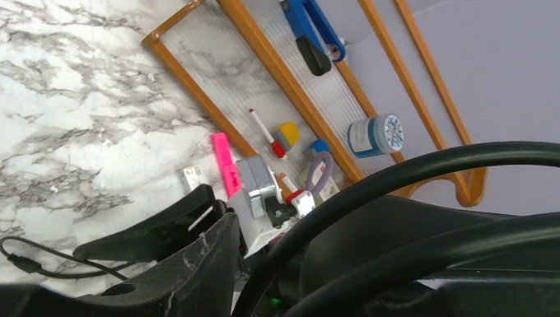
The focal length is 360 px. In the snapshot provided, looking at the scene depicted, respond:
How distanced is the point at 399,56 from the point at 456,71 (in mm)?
365

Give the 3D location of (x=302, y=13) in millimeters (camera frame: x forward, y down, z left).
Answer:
(526, -210, -34)

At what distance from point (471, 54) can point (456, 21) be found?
82 millimetres

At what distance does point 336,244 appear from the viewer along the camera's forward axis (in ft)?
0.339

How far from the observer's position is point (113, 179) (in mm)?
484

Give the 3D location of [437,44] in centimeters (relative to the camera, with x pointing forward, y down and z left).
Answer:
(78.0, -25.3, -35.0)

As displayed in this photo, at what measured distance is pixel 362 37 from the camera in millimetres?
681

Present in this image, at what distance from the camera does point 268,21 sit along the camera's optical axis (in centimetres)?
51.1

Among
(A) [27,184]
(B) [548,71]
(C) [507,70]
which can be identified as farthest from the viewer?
(C) [507,70]

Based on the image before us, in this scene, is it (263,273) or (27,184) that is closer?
(263,273)

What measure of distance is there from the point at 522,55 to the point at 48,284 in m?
0.843

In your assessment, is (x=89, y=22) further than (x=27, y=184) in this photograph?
Yes

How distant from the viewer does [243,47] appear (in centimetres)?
67.4

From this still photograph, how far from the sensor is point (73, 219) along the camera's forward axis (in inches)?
17.49

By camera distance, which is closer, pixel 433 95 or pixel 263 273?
pixel 263 273

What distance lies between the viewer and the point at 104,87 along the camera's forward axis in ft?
1.624

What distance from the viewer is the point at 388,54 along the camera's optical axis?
45.6 cm

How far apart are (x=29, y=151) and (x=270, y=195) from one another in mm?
318

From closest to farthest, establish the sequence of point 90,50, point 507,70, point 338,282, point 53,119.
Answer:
point 338,282, point 53,119, point 90,50, point 507,70

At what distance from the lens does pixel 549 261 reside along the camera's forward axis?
7.0 cm

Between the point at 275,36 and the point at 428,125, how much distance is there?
254mm

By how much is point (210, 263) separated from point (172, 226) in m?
0.246

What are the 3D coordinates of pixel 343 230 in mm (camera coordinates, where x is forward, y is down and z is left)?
(104, 21, -19)
